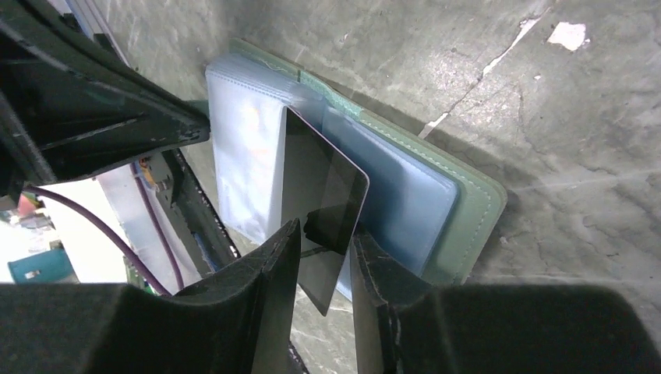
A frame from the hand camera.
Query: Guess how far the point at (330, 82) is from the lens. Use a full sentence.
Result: The estimated depth of the point at (330, 82) from the camera is 14.2 cm.
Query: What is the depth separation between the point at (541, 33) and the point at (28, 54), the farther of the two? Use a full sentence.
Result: The point at (28, 54) is more remote from the camera than the point at (541, 33) by 4.9 cm.
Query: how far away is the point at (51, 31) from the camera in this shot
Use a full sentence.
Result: From the viewpoint of this photo, the point at (51, 31) is 14.0 cm away.
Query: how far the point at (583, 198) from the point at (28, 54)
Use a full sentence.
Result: Taking depth into account, the point at (583, 198) and the point at (28, 54) are 20.0 cm apart.
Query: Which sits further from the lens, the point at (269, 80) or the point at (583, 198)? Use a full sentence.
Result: Seen from the camera, of the point at (583, 198) and the point at (269, 80) the further one is the point at (269, 80).
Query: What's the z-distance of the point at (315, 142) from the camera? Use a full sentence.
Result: The point at (315, 142) is at a depth of 13.1 cm.
